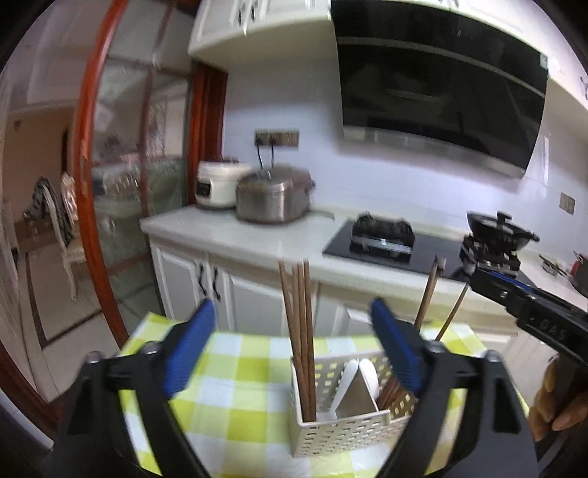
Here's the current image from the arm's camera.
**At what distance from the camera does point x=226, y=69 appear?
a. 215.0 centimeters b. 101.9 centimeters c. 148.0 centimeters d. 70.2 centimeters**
b.

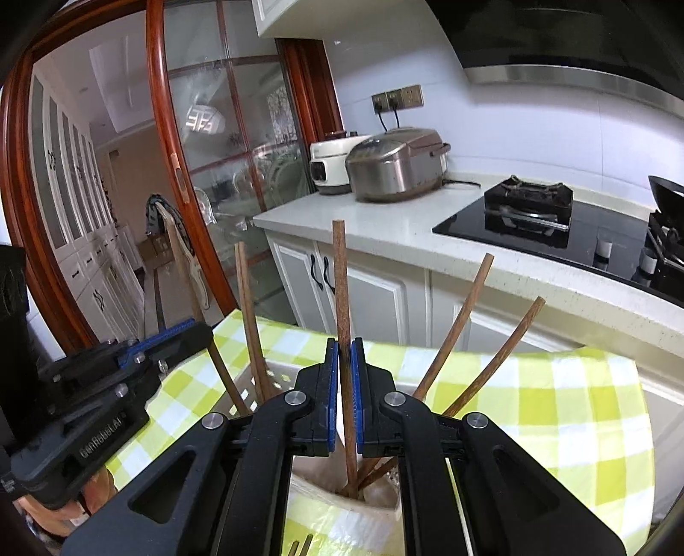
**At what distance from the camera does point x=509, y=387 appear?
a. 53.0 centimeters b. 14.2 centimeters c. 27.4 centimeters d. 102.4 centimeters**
c.

